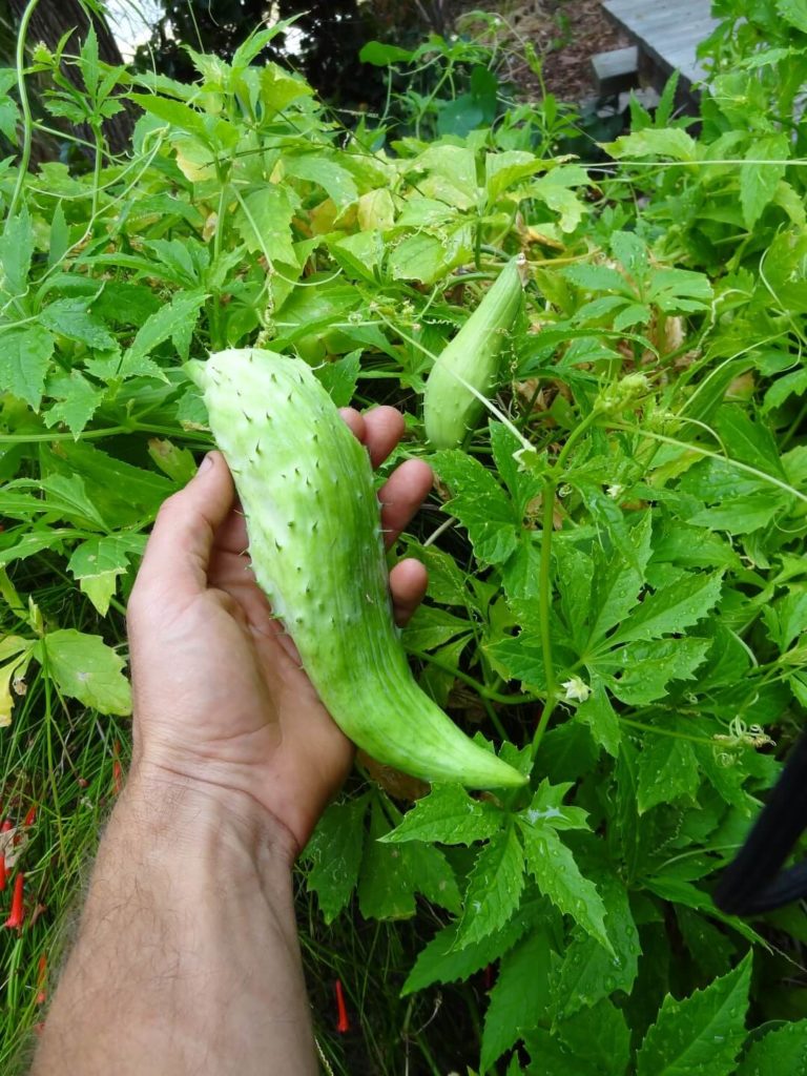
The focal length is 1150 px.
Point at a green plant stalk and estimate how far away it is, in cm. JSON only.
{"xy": [544, 615], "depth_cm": 41.9}
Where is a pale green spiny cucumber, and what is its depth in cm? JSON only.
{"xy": [330, 562], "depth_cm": 47.0}
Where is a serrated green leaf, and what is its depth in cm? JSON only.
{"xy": [594, 959], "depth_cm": 43.7}
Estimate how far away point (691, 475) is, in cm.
51.6
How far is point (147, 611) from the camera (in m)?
0.49
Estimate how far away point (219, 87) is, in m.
0.55
